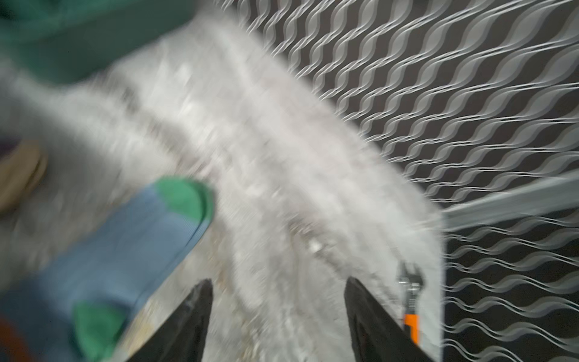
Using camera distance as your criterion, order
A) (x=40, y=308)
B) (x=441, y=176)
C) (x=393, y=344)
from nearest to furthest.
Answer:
(x=393, y=344) < (x=40, y=308) < (x=441, y=176)

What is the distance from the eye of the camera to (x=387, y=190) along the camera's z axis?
0.472 m

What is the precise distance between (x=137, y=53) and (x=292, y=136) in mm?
295

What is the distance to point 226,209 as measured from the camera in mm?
298

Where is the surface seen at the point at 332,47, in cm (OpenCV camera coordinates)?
(12.1, -27.2, 45.8)

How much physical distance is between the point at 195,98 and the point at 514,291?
0.660 meters

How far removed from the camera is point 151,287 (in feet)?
0.742

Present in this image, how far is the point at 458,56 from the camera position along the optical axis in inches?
14.61

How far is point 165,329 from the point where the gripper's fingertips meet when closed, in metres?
0.046

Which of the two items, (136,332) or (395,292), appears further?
(395,292)

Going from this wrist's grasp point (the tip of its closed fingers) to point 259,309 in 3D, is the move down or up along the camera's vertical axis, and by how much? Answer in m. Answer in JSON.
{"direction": "down", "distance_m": 0.112}

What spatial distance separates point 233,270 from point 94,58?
325 mm

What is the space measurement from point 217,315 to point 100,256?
0.142m

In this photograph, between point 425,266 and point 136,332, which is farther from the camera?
point 425,266

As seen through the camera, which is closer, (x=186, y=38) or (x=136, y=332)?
(x=136, y=332)

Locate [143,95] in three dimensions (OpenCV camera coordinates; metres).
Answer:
(-0.210, -0.116, 0.314)

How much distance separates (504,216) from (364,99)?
1.341 ft

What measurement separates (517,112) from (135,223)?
652 mm

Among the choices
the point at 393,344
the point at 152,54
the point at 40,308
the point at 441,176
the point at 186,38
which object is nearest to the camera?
the point at 393,344

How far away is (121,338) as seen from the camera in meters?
0.201

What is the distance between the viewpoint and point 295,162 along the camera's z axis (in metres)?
0.388

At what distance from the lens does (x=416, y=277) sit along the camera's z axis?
0.397 m

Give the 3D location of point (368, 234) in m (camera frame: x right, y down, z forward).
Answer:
(0.173, 0.106, 0.393)

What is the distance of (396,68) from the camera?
425mm

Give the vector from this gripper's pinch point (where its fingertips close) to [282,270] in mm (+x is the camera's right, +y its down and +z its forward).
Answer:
(6, 79, 202)

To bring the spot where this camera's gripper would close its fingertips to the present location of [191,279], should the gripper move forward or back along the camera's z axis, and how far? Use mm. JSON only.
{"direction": "forward", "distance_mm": 151}

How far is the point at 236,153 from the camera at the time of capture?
34.2 cm
